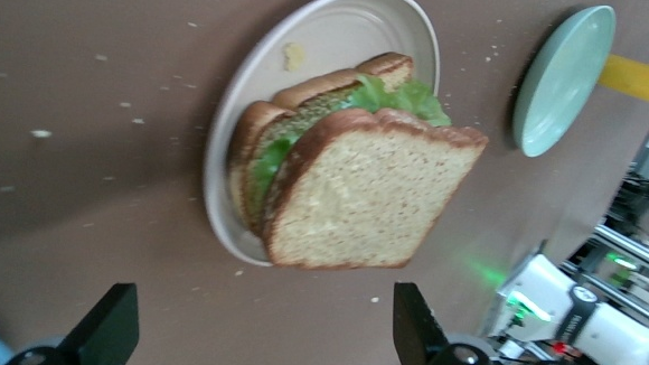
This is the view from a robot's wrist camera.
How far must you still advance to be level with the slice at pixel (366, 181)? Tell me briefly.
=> Approx. 0.085 m.
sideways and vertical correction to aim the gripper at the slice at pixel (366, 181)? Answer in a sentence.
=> Move 0.051 m right and 0.024 m up.
